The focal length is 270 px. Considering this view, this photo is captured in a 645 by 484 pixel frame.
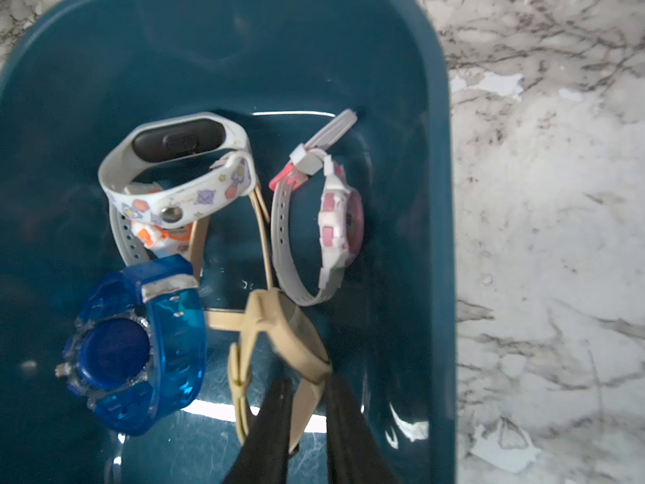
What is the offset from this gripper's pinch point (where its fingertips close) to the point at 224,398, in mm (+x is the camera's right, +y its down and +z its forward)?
(-43, 25, 41)

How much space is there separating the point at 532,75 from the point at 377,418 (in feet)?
0.550

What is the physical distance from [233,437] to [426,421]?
0.105 meters

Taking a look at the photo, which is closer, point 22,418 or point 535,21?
point 22,418

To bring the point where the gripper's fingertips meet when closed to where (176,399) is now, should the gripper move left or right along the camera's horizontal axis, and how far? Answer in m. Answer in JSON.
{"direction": "left", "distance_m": 0.049}

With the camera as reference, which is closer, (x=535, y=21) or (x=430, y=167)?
(x=430, y=167)

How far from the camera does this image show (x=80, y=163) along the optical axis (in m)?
0.123

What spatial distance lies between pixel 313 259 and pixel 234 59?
0.093 meters

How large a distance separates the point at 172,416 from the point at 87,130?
143 mm

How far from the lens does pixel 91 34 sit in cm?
9.9

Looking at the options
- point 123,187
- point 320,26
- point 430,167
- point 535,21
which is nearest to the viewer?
point 430,167

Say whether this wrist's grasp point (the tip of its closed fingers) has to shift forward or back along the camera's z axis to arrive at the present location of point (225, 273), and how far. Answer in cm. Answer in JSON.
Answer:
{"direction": "forward", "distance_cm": 4.7}

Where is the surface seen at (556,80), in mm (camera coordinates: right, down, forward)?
(110, -71, 138)

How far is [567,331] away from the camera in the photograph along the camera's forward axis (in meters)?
0.128

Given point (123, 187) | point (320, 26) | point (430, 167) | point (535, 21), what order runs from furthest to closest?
point (535, 21)
point (123, 187)
point (320, 26)
point (430, 167)

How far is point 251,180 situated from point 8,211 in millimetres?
98

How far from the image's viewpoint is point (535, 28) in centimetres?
14.1

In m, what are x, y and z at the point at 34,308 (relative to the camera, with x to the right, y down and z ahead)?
(-0.126, 0.027, 0.107)

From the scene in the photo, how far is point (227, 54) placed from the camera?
114 mm

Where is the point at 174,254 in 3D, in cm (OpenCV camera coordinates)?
(-7.0, 0.5, 12.2)

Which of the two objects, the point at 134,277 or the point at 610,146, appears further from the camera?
the point at 610,146

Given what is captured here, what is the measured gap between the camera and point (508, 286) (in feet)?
0.433

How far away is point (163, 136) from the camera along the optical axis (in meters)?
0.130

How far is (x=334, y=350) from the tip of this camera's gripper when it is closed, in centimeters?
4.0

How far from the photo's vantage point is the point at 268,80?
127mm

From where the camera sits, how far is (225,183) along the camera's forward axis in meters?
0.113

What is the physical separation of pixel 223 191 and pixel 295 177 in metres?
0.037
